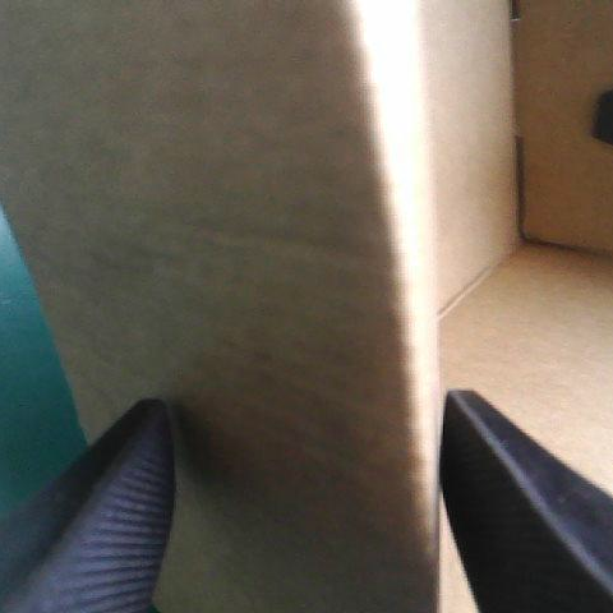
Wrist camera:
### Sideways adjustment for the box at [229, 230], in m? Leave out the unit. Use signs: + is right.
-0.012

